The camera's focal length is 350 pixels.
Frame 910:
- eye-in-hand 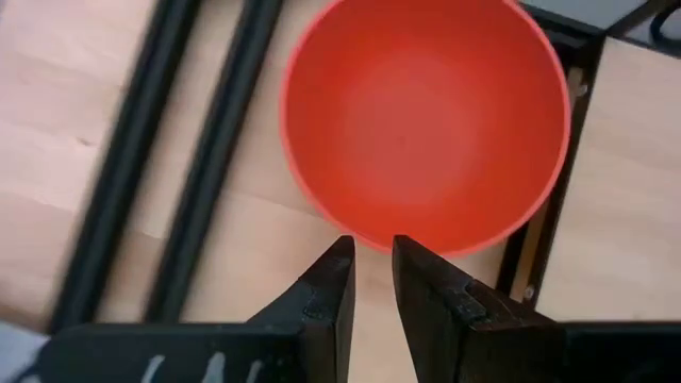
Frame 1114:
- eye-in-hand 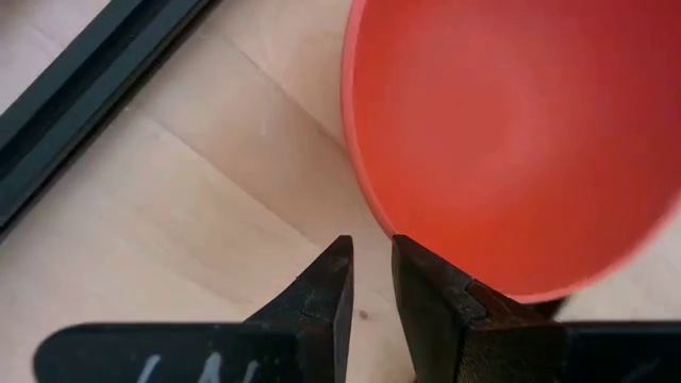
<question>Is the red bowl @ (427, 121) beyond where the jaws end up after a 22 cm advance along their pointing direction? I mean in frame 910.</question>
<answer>No</answer>
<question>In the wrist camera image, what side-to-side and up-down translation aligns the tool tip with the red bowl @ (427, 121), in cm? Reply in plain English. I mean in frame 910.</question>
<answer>Move 4.1 cm to the right and 2.5 cm up.</answer>
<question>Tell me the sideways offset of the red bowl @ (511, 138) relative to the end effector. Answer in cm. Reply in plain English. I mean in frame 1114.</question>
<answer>That's 7.0 cm to the right.</answer>
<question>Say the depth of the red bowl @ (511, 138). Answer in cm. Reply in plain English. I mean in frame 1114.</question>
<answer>Roughly 16.4 cm.</answer>
